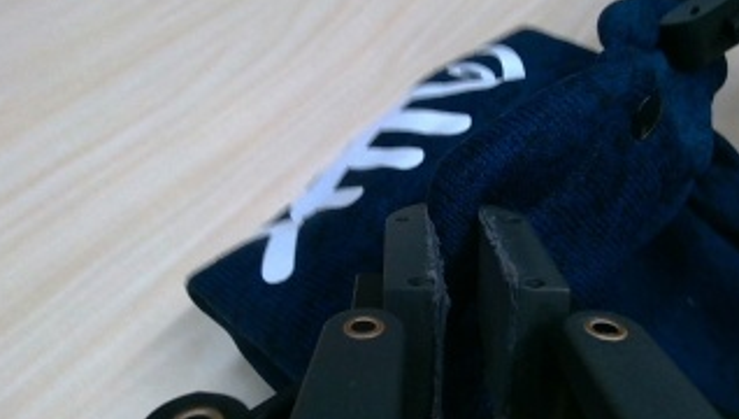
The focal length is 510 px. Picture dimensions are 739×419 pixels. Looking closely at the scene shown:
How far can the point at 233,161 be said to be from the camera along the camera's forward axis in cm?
23.8

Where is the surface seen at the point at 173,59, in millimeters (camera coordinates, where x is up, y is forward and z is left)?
(80, 279, 104)

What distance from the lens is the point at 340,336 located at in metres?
0.069

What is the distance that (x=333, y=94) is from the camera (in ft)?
0.867

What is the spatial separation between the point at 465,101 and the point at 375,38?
0.381ft

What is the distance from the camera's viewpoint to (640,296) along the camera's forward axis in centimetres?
19.1

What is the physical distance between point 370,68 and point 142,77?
118 millimetres

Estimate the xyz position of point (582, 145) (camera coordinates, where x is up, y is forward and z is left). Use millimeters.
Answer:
(14, 109, -48)

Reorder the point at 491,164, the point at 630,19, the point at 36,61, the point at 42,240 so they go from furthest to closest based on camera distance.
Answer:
the point at 36,61
the point at 42,240
the point at 630,19
the point at 491,164

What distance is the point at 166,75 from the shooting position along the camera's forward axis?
27.2cm

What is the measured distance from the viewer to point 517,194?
10.1 cm

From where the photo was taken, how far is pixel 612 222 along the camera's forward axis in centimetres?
11.3

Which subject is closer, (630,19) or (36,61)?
(630,19)

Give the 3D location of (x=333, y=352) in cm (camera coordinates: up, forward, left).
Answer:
(-1.9, 6.6, 0.5)

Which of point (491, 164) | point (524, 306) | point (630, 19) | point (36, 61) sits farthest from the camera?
point (36, 61)

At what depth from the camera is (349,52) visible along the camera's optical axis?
0.928 ft

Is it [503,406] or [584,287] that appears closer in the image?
[503,406]

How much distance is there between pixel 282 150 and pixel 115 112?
3.41 inches

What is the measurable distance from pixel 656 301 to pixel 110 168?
240 mm

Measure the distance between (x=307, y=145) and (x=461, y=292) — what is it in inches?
6.37

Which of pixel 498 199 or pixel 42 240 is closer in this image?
pixel 498 199

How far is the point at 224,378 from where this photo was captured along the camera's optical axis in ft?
0.596

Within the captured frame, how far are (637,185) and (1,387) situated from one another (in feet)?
0.700
